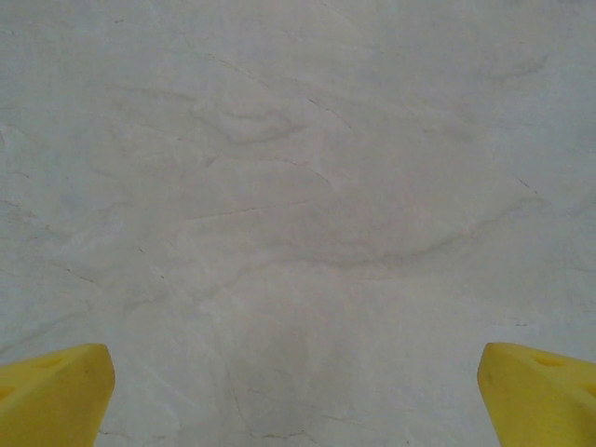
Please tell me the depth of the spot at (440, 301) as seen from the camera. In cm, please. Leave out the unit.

26.9

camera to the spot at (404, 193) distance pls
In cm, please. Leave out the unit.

29.5

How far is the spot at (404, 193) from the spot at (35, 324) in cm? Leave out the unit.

29.4

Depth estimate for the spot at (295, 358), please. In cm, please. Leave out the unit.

25.5

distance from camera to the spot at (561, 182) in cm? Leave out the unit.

30.0

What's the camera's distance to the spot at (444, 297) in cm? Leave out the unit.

27.0

